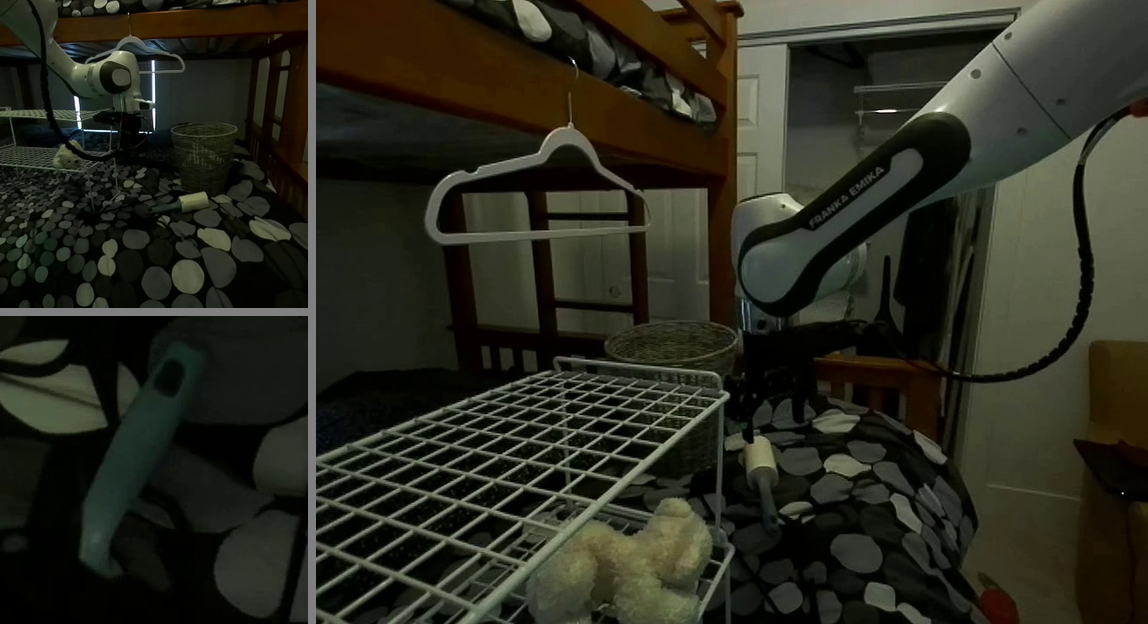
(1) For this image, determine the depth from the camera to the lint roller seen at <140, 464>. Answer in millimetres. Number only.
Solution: 365
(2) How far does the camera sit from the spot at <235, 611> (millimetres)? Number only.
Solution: 430
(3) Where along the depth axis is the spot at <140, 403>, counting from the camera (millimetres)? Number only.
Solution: 364
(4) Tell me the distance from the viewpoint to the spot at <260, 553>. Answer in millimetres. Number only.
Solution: 415
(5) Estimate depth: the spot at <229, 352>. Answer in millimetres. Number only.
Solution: 375
